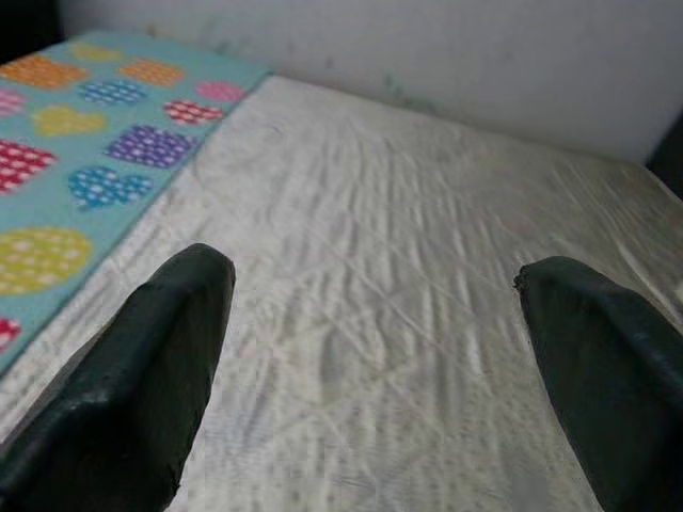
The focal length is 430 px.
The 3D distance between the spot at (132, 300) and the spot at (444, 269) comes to 68.0 centimetres.
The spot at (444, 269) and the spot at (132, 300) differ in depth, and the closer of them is the spot at (132, 300).
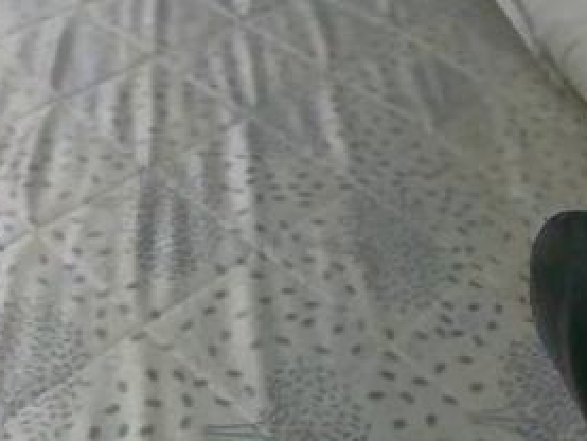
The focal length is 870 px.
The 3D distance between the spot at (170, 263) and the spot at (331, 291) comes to 10.1 centimetres.
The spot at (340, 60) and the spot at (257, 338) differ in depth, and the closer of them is the spot at (257, 338).
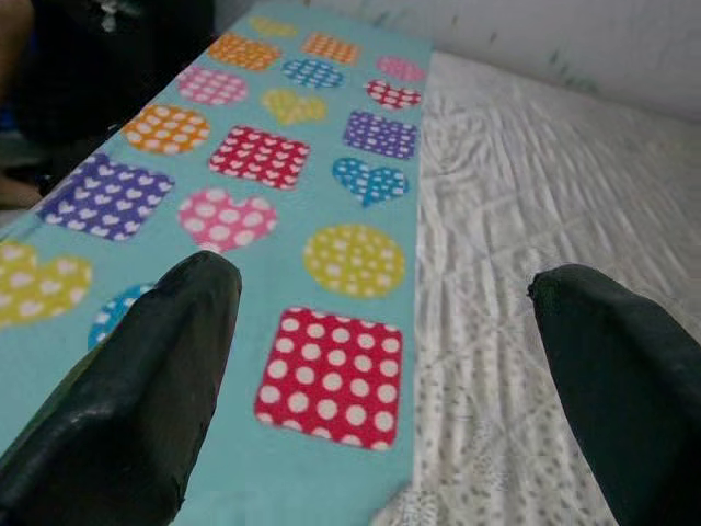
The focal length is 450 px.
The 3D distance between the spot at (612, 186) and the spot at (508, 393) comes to 60.9 centimetres.
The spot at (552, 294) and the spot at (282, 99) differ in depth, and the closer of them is the spot at (552, 294).
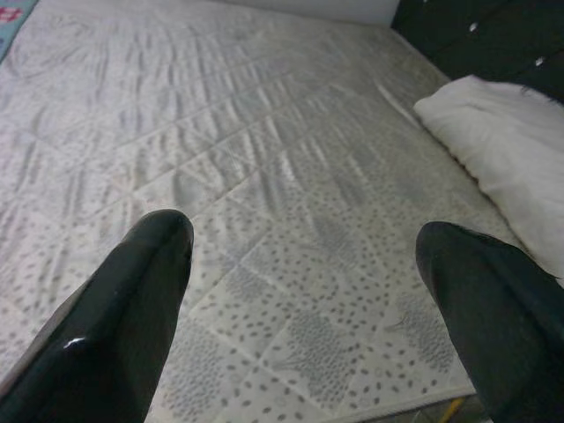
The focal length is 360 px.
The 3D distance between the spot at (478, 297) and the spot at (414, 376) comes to 41.7 centimetres.
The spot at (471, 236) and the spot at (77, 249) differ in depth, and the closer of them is the spot at (471, 236).
